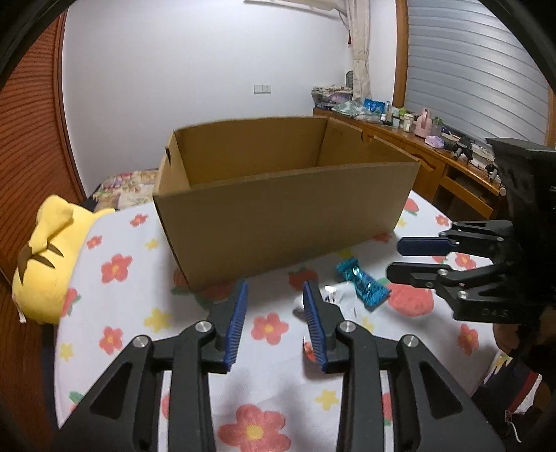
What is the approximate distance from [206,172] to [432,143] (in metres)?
1.434

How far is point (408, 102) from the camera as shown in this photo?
1.392 m

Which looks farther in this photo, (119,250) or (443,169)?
(443,169)

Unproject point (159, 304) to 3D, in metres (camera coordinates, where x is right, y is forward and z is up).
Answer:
(-0.128, 0.199, -0.081)

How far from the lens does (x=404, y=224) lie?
0.322 m

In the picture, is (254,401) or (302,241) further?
(302,241)

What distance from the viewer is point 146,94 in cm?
132.2

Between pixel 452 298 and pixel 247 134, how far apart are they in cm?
37.3

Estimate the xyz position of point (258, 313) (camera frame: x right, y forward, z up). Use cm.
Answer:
(-1.9, 20.3, -8.2)

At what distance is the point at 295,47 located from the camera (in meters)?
1.529

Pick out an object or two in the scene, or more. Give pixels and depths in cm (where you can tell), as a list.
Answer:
- plush toy (49, 257)
- cardboard box (278, 209): 18.4 cm
- soft printed cloth (115, 306): 18.6 cm

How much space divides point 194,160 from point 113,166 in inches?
76.07

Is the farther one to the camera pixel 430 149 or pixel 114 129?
pixel 114 129

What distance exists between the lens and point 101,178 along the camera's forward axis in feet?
5.052

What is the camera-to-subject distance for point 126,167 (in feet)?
5.319

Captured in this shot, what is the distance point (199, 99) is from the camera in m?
1.572

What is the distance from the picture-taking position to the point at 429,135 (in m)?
1.190

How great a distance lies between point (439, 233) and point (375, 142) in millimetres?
200
